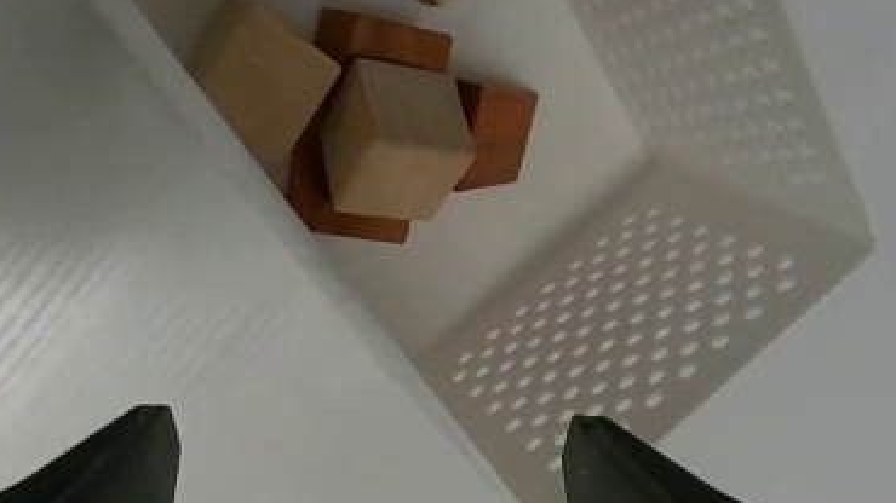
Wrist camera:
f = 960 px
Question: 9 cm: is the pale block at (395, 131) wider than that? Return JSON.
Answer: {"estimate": false}

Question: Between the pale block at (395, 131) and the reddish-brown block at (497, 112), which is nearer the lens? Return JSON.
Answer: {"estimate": "pale block"}

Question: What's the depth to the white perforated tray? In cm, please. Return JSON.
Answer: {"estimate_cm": 30.7}

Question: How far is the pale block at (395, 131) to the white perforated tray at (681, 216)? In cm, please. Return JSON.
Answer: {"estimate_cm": 11.4}

